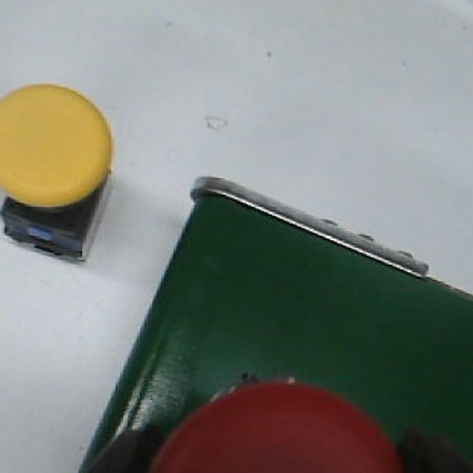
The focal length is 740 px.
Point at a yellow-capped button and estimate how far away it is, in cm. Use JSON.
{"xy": [44, 140], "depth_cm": 22.4}
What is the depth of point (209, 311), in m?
0.230
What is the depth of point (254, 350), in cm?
23.1
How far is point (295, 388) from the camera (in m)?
0.116
